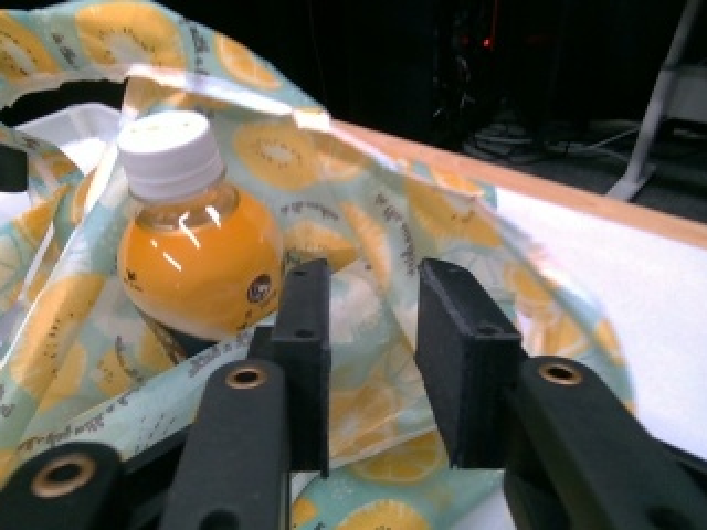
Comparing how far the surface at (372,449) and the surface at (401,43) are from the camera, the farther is the surface at (401,43).
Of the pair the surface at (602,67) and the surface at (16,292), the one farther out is the surface at (602,67).
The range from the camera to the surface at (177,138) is 14 centimetres.
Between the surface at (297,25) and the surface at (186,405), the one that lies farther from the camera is the surface at (297,25).
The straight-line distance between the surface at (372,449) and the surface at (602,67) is 206 centimetres.
